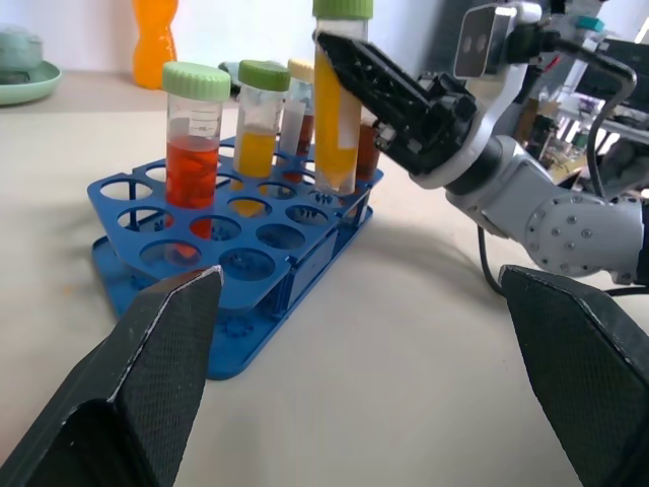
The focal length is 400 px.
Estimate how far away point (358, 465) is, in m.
0.163
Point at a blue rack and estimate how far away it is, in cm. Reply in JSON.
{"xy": [274, 254], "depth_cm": 20.5}
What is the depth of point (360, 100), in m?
0.225
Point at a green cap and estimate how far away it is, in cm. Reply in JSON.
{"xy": [188, 80], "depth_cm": 18.9}
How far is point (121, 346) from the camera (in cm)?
6.3
